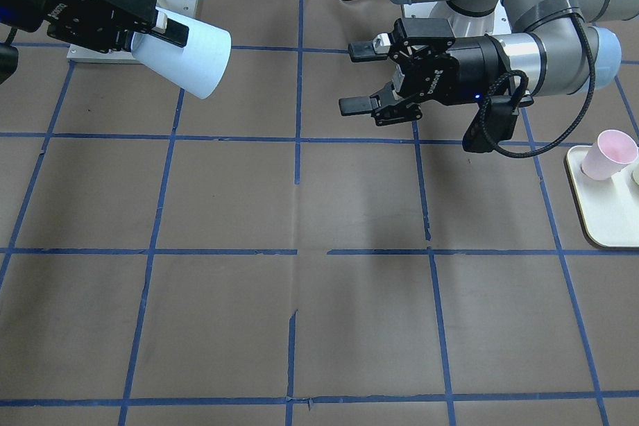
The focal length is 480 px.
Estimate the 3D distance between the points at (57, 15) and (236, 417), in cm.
58.3
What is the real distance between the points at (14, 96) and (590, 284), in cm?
116.8
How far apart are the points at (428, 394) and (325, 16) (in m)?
0.840
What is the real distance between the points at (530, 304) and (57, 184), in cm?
87.8
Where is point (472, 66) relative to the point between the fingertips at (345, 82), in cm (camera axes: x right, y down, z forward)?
13.7, -1.4, -1.3
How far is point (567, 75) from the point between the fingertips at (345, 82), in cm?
25.2
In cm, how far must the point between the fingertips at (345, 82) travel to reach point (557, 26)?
25.4
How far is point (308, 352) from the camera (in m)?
0.768
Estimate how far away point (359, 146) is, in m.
0.973
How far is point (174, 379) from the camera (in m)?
0.742
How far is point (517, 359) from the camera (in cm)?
77.9
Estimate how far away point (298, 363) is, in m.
0.762
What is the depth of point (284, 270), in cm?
83.6
